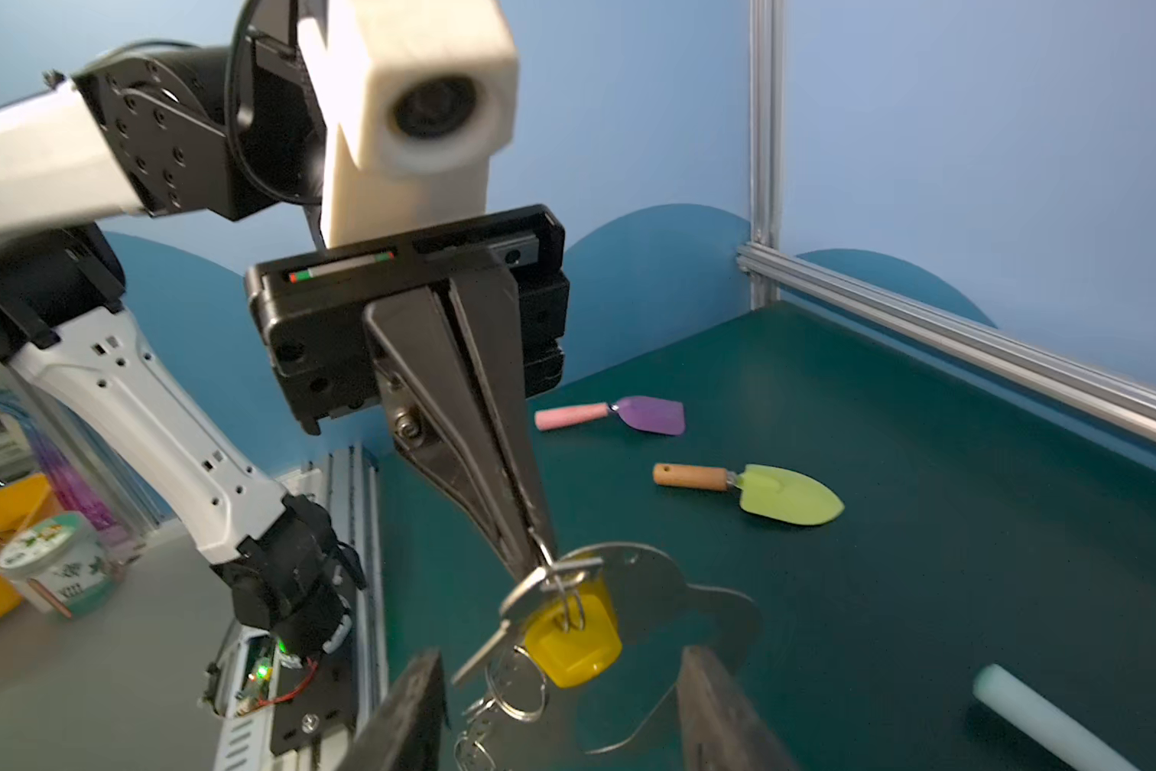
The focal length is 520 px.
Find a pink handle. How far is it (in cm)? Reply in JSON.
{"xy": [575, 416], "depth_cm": 70.7}
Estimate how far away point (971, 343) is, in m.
0.57
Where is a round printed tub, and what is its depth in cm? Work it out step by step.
Pixel: (56, 564)
Edges: (30, 526), (85, 612)
Size in the image = √((85 - 30)² + (612 - 526)²) = 102 px
Physical size ≈ 11.4 cm
Distance from the camera = focal length × physical size / size in the image = 520 × 11.4 / 102 = 58.1 cm
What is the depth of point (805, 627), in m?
0.43
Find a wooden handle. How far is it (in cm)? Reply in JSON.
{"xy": [693, 477], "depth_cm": 56.5}
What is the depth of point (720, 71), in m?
0.76
